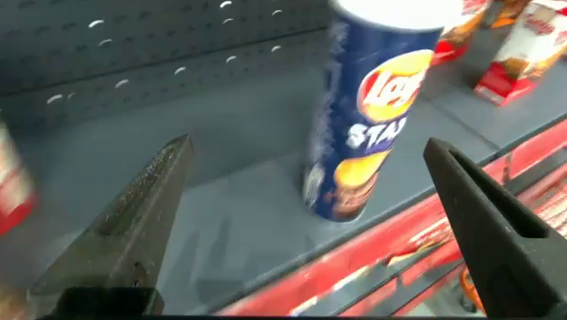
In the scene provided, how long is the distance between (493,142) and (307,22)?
1.007ft

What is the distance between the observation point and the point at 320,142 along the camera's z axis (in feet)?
0.74

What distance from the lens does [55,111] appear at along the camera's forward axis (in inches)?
13.40

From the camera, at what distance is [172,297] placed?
0.765 feet

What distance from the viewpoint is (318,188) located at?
0.846 ft

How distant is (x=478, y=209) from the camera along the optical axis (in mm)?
89

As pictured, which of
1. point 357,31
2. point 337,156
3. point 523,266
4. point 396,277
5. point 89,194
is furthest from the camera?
point 396,277

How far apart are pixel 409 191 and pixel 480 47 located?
0.42 metres

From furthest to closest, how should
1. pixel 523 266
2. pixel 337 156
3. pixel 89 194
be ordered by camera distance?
1. pixel 89 194
2. pixel 337 156
3. pixel 523 266

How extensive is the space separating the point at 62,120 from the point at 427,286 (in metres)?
1.16

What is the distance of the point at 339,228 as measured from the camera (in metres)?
0.28

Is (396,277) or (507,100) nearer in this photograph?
(507,100)

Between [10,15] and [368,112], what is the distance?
332 millimetres

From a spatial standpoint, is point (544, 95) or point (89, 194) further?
point (544, 95)

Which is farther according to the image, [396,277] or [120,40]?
[396,277]

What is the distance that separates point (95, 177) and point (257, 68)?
10.17 inches

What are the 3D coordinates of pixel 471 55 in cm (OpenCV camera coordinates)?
(34.3, -19.0, 53.8)

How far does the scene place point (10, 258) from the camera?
0.24m

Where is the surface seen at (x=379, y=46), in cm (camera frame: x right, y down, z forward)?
(5.1, -6.0, 15.9)

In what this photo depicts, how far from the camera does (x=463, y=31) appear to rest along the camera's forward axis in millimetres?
483

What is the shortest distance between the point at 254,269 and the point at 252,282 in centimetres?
1.1

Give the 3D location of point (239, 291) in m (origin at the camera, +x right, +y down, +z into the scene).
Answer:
(-0.035, 0.106, 0.239)

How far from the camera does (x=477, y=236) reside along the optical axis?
9.0 centimetres
